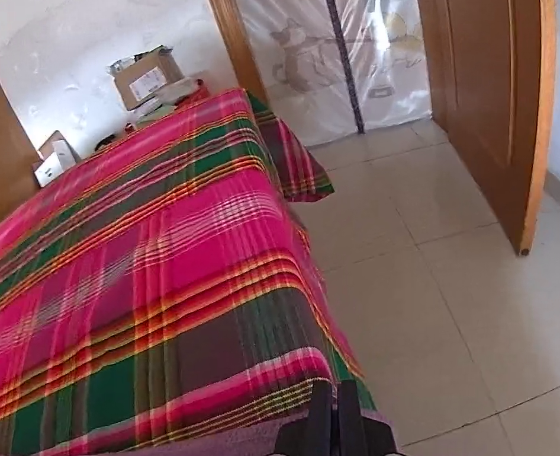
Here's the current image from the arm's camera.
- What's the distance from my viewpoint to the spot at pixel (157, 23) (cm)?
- 116.7 centimetres
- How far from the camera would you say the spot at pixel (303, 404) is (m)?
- 0.126 metres
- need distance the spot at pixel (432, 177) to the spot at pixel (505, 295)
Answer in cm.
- 64.0 centimetres
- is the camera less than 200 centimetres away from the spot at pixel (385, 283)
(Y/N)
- Y
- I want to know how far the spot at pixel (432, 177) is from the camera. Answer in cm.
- 136.2 centimetres
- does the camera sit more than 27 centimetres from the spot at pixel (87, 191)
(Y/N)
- Y
